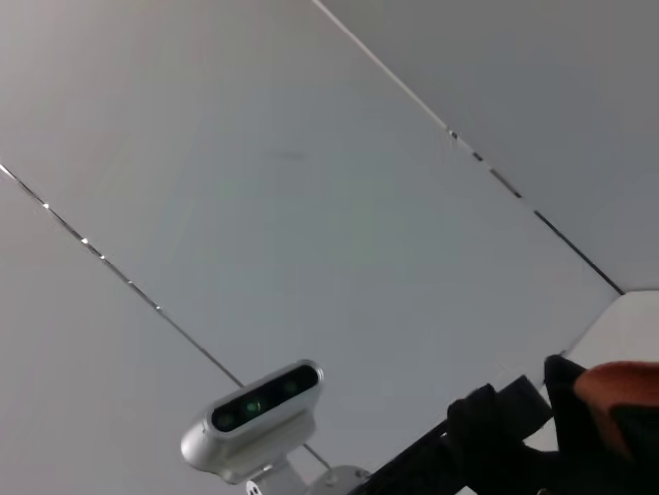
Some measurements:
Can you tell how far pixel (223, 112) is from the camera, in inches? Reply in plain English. Measured from the camera, pixel (223, 112) is 30.2 in away.
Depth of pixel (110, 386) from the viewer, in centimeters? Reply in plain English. The range from the camera to pixel (110, 386) is 72.0 cm.
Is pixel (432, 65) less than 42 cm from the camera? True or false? False.
